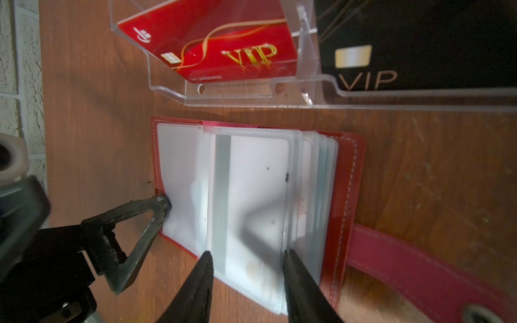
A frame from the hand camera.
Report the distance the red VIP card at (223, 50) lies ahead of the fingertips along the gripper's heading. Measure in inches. Approximately 1.9 inches
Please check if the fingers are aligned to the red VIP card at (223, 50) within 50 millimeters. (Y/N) N
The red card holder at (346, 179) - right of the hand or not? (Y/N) Y
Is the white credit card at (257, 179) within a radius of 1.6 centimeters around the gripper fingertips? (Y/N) N
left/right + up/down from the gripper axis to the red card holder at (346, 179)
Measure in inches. Right 1.9 inches, up 1.6 inches
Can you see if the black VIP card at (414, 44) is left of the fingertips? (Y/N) N
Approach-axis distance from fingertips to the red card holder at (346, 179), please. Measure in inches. Approximately 0.5 inches
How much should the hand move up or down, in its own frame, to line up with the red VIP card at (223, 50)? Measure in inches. Up 3.6 inches
